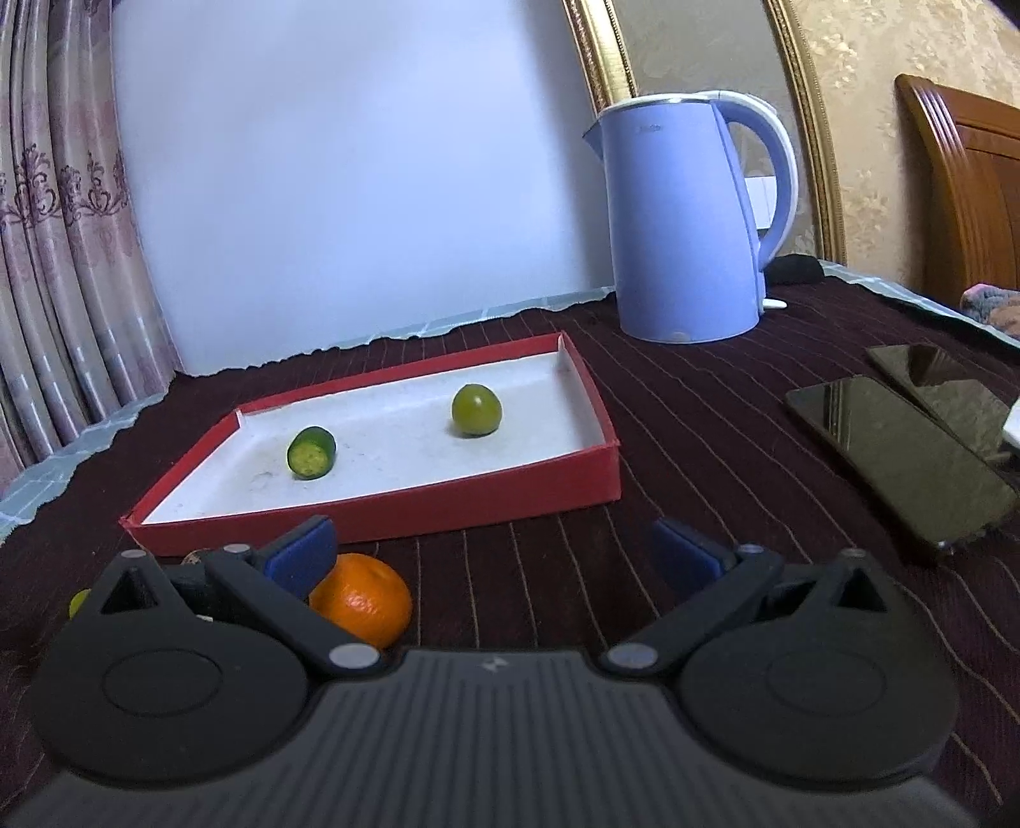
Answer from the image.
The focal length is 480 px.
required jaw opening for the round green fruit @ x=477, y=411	3.4 centimetres
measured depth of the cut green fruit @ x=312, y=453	32.0 centimetres
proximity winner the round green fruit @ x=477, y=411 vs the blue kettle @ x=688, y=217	The round green fruit
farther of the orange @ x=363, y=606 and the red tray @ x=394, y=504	The red tray
